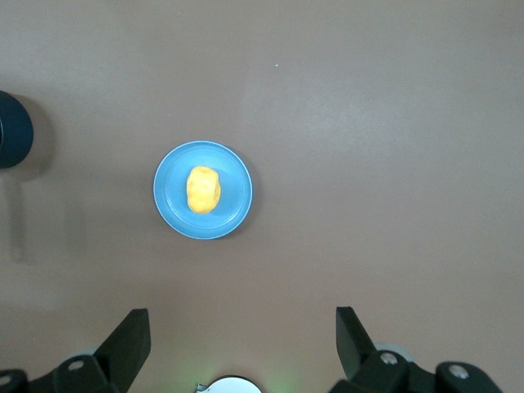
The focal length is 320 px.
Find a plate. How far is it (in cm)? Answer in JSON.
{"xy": [215, 224], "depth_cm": 65.7}
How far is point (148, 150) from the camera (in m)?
0.650
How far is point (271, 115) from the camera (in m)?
0.628
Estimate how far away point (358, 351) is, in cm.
11.4
